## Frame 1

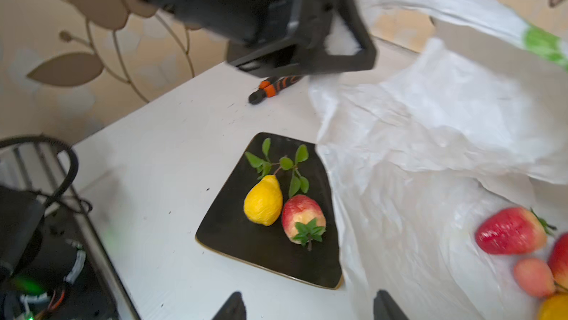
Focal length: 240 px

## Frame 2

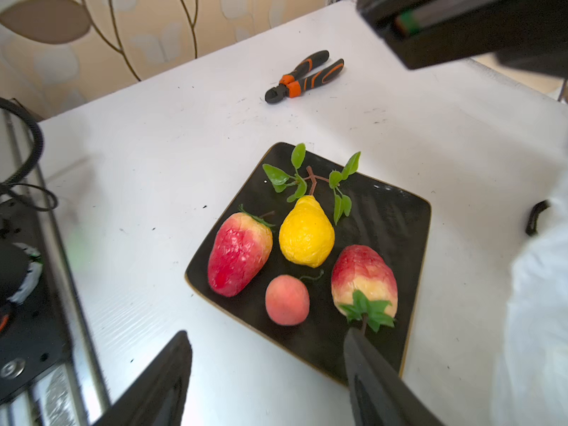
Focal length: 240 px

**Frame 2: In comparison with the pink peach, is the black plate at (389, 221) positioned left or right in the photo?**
Right

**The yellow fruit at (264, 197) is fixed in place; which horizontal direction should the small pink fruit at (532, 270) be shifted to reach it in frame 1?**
Left

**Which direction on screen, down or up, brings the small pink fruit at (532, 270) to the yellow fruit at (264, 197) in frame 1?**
Up

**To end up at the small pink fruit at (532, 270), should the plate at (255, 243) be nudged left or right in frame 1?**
Right

